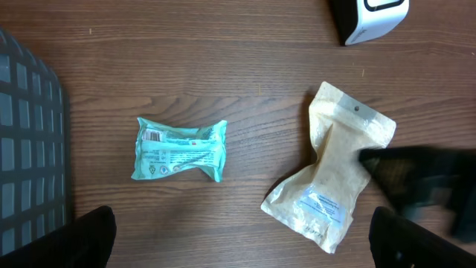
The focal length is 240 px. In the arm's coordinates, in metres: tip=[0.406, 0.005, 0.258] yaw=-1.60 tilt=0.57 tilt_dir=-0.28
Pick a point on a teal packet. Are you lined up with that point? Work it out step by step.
Teal packet: at (178, 149)
Going straight down, the gripper lands at: (210, 176)
Offset right in the image ≈ -0.043 m
Offset up in the image ≈ 0.036 m
Image right, in the arm's axes = (cos(yaw), sin(yaw)) = (cos(-1.60), sin(-1.60)) = (-0.029, -1.000)
Image up, in the arm's axes = (-sin(yaw), cos(yaw)) = (1.000, -0.029)
Move = offset right × image right + offset up × image up = -0.043 × (-0.029, -1.000) + 0.036 × (1.000, -0.029) = (0.037, 0.042) m
Goal = tip + move = (0.406, 0.005) + (0.037, 0.042) = (0.443, 0.047) m
Length of the move = √(0.037² + 0.042²) = 0.056 m
Lined up (within 0.02 m)? 0.056 ≥ 0.02, so no
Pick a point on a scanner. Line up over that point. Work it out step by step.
Scanner: at (372, 19)
Going straight down, the gripper lands at: (210, 176)
Offset right in the image ≈ 0.227 m
Offset up in the image ≈ 0.229 m
Image right, in the arm's axes = (cos(yaw), sin(yaw)) = (cos(-1.60), sin(-1.60)) = (-0.029, -1.000)
Image up, in the arm's axes = (-sin(yaw), cos(yaw)) = (1.000, -0.029)
Move = offset right × image right + offset up × image up = 0.227 × (-0.029, -1.000) + 0.229 × (1.000, -0.029) = (0.222, -0.234) m
Goal = tip + move = (0.406, 0.005) + (0.222, -0.234) = (0.628, -0.229) m
Length of the move = √(0.222² + (-0.234)²) = 0.323 m
Lined up to begin with (within 0.02 m)? 0.323 ≥ 0.02, so no
